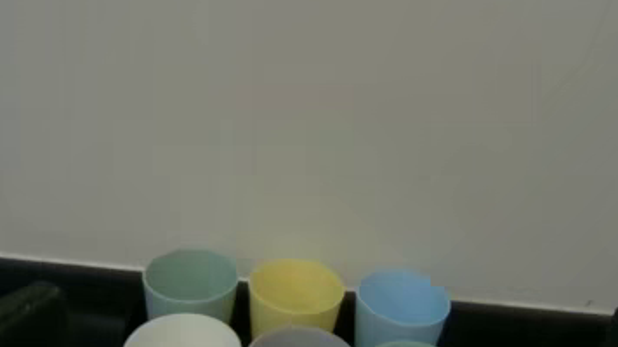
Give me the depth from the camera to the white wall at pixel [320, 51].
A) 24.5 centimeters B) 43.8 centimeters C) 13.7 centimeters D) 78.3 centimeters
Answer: B)
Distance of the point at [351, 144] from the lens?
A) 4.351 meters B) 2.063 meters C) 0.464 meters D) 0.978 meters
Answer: C)
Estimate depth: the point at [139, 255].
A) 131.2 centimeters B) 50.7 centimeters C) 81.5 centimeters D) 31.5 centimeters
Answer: B)
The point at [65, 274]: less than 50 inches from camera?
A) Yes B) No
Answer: A)
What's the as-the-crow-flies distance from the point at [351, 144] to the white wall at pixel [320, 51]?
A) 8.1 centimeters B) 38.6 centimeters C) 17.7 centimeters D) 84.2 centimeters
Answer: A)
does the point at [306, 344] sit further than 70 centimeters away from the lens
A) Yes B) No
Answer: B)
